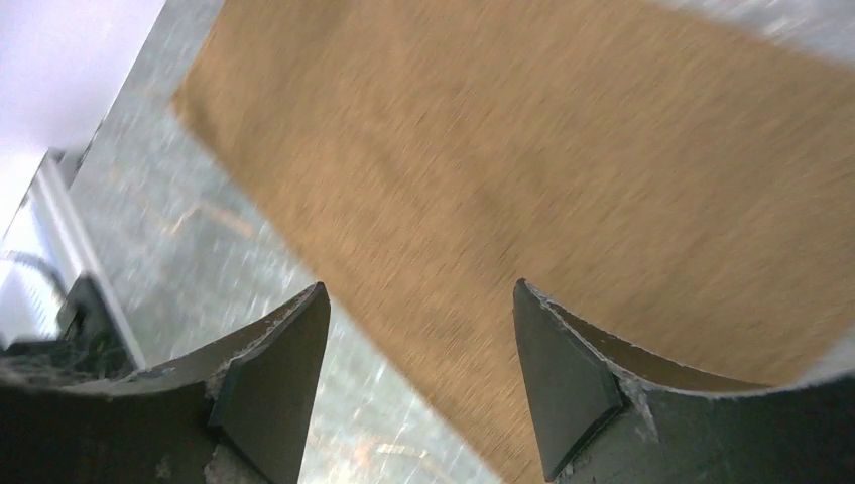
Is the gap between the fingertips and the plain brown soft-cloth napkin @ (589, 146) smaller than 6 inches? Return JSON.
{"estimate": true}
